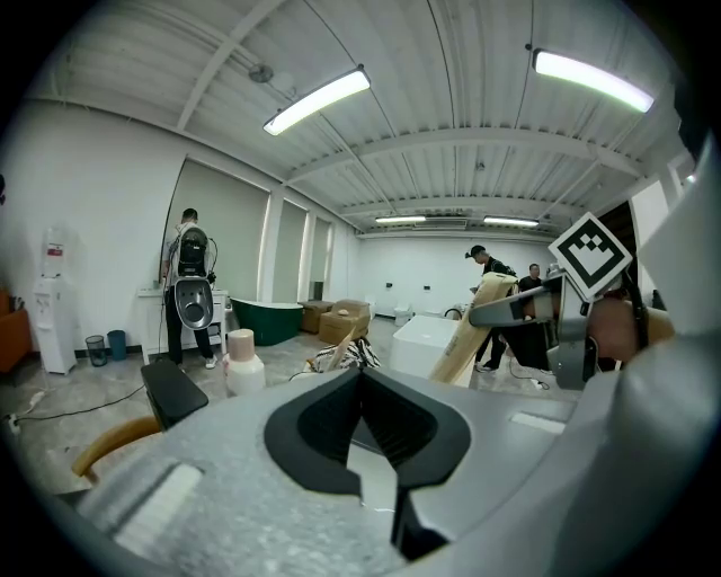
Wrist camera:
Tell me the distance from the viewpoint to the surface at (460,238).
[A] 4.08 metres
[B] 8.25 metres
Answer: A
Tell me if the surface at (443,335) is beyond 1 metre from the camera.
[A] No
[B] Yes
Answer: B
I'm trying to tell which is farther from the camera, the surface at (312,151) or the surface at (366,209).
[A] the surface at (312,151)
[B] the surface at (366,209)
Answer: B
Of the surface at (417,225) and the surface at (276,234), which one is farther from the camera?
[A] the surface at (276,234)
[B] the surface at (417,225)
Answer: B
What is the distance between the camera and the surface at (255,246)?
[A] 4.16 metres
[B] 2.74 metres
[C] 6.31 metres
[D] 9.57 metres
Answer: B
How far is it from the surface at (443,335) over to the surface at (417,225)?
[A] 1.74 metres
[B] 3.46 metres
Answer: B
